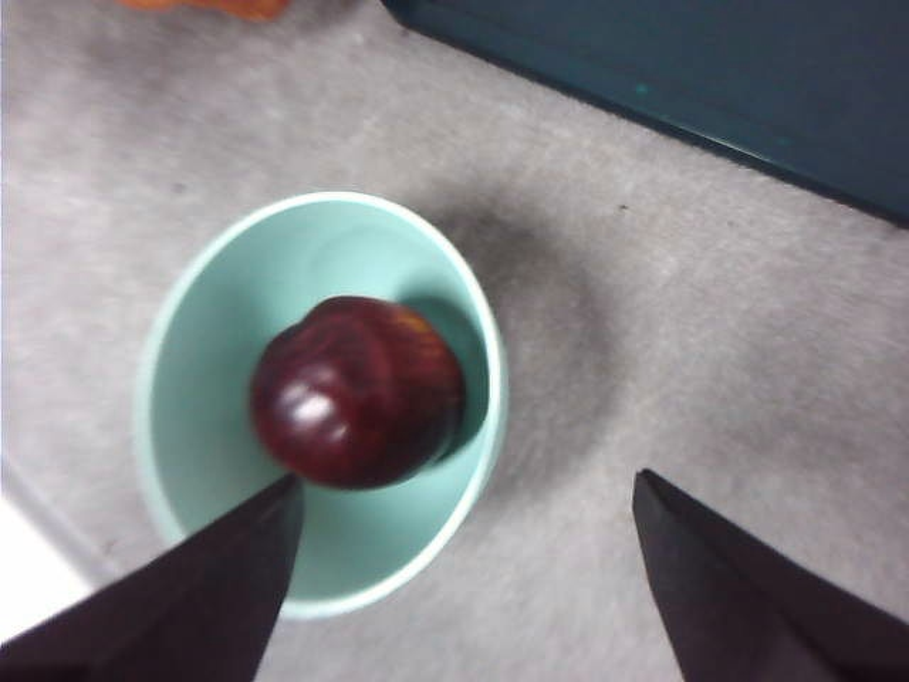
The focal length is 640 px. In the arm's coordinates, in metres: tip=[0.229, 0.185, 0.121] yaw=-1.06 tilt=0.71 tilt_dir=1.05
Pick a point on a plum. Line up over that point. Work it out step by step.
Plum: pixel (358, 394)
Going straight down, the gripper lands at: (582, 490)
Error right in the image ≈ -0.045 m
Error up in the image ≈ 0.024 m
Image right, in the arm's axes = (cos(yaw), sin(yaw)) = (cos(-1.06), sin(-1.06)) = (0.489, -0.872)
Image up, in the arm's axes = (-sin(yaw), cos(yaw)) = (0.872, 0.489)
Move = error right × image right + error up × image up = -0.045 × (0.489, -0.872) + 0.024 × (0.872, 0.489) = (-0.001, 0.051) m
New position = tip + move = (0.229, 0.185) + (-0.001, 0.051) = (0.228, 0.236) m
Distance to move = √((-0.001)² + 0.051²) = 0.051 m
Lined up already (within 0.02 m)? 0.051 ≥ 0.02, so no
